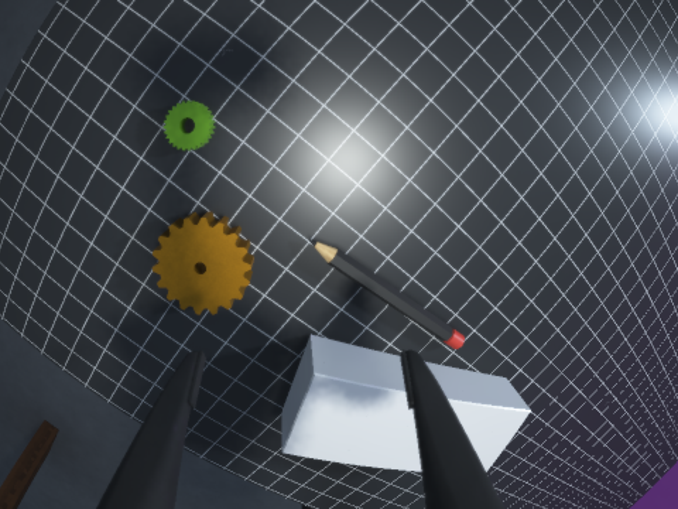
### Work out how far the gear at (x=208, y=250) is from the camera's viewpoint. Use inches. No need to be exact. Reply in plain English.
It's roughly 7 inches from the lens.

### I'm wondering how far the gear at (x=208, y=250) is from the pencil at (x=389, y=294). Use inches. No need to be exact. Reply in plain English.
Looks like 4 inches.

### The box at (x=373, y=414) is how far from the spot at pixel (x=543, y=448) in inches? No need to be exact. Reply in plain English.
Close to 8 inches.

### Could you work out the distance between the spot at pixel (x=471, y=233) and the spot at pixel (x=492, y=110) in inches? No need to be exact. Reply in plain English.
About 3 inches.

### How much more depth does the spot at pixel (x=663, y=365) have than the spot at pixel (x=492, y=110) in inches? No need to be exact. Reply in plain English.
Something like 4 inches.

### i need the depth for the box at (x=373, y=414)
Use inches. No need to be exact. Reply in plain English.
Roughly 8 inches.

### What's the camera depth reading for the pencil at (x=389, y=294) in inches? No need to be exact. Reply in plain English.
About 8 inches.

